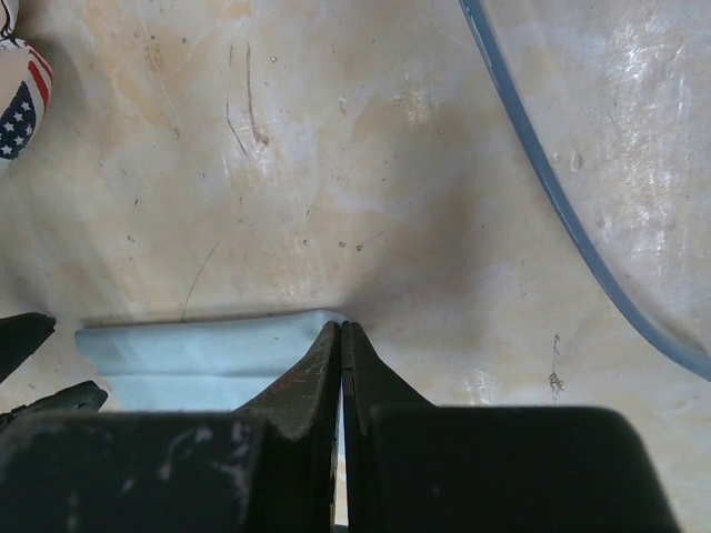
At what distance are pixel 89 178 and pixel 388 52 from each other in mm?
118

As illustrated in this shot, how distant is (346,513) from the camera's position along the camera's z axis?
0.221ft

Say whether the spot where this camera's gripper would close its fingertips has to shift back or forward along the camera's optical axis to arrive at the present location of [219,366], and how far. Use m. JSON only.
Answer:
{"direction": "forward", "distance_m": 0.029}

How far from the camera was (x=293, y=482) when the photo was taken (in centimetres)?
4.2

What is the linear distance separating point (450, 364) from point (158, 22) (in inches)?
5.43

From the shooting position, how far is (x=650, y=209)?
108 millimetres

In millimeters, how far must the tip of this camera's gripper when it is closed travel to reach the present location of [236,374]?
58

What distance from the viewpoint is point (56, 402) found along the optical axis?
166 millimetres

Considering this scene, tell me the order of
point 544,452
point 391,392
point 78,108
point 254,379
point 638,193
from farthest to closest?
point 254,379 → point 78,108 → point 638,193 → point 391,392 → point 544,452

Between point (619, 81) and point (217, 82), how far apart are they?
105mm

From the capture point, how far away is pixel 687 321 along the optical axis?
117 mm

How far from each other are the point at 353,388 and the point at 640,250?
83mm

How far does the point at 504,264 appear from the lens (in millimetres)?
125

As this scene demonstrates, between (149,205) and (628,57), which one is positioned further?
(149,205)

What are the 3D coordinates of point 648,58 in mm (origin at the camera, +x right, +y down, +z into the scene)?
(64, -47, 95)

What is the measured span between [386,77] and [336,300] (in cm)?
7.2

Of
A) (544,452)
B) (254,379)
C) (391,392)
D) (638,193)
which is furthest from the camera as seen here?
(254,379)

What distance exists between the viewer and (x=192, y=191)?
0.147m

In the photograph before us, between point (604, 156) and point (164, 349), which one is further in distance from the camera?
point (164, 349)

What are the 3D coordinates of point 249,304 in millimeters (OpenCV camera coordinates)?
(-39, 13, 162)

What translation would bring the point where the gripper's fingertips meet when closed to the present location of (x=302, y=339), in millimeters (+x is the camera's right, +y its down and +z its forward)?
(-15, 5, 9)

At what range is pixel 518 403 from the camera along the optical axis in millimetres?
145

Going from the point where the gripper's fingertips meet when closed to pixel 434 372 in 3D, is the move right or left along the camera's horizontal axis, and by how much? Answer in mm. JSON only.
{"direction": "right", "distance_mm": 31}

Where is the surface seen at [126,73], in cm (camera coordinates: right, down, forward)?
(-7.2, -6.1, 13.5)

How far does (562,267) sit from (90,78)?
0.515 feet

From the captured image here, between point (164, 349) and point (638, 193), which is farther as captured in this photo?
point (164, 349)

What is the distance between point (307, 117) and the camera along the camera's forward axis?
12.4 cm
